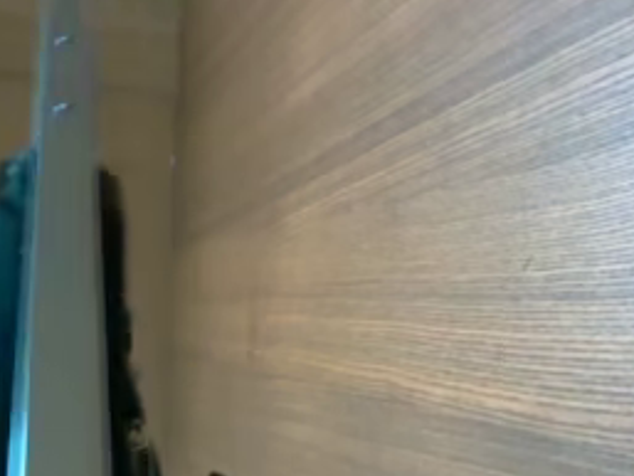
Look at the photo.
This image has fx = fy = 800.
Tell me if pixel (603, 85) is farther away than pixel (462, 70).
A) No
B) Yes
A
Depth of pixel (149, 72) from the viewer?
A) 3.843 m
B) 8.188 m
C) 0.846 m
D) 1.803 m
C
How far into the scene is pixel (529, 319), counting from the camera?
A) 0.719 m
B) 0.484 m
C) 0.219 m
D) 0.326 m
D
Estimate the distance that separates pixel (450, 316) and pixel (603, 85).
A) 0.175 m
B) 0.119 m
B
